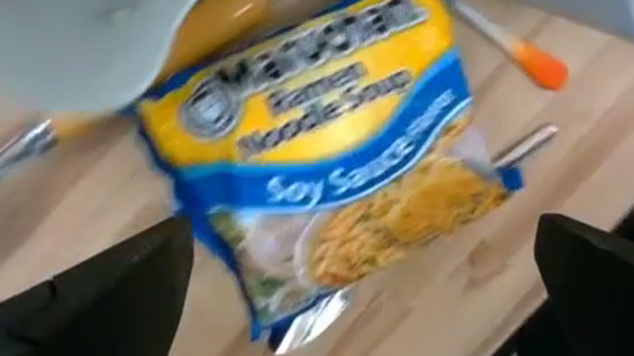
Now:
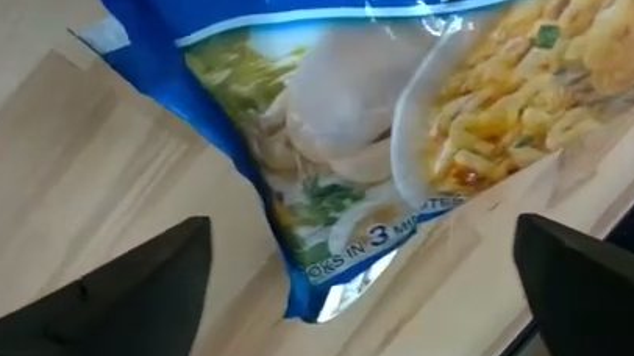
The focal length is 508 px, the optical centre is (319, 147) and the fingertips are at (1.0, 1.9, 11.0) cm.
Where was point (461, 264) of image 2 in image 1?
[402, 323]
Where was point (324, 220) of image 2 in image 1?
[266, 294]
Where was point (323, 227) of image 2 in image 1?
[266, 297]
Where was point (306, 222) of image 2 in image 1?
[258, 293]
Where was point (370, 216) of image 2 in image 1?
[289, 294]
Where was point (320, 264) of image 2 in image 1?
[265, 316]
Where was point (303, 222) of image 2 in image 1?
[257, 293]
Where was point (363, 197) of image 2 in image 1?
[284, 284]
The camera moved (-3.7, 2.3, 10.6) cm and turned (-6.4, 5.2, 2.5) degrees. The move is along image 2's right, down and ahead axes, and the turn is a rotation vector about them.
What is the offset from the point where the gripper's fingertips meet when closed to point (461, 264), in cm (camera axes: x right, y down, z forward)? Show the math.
In image 1: (402, 323)
Lens distortion: small
With the camera's turn undone = (402, 323) rotated by (6.4, -5.2, -2.5) degrees = (359, 257)
Disparity in x = 359 − 461 = -102 px
Pixels from centre = 359 − 319 = 40 px
Depth = (focal length × move right − pixels from centre × move ahead) / disparity = (508 × (-3.7) − 40 × 10.6) / (-102) = (-1879.6 − 424) / (-102) = -2303.6 / (-102) = 22.6 cm
Right of the camera = (x − centre x) × depth / focal length = (461 − 319) × 22.6 / 508 = 6.3 cm
Down from the camera = (y − centre y) × depth / focal length = (264 − 147) × 22.6 / 508 = 5.2 cm
From the fingertips = (right, down, depth) − fingertips = (6.3, 5.2, 22.6) − (1.0, 1.9, 11.0) = (5.3, 3.3, 11.6) cm
Would the fingertips close on that exact spot? no
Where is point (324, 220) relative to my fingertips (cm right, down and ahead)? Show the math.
In image 1: (266, 294)
Lens distortion: small
With the camera's turn undone = (266, 294) rotated by (6.4, -5.2, -2.5) degrees = (226, 239)
Disparity in x = 226 − 324 = -98 px
Pixels from centre = 226 − 319 = -93 px
Depth = (focal length × move right − pixels from centre × move ahead) / disparity = (508 × (-3.7) − (-93) × 10.6) / (-98) = (-1879.6 − (-985.8)) / (-98) = -893.8 / (-98) = 9.1 cm
Right of the camera = (x − centre x) × depth / focal length = (324 − 319) × 9.1 / 508 = 0.1 cm
Down from the camera = (y − centre y) × depth / focal length = (220 − 147) × 9.1 / 508 = 1.3 cm
From the fingertips = (right, down, depth) − fingertips = (0.1, 1.3, 9.1) − (1.0, 1.9, 11.0) = (-0.9, -0.6, -1.9) cm
Would the fingertips close on that exact spot? maybe
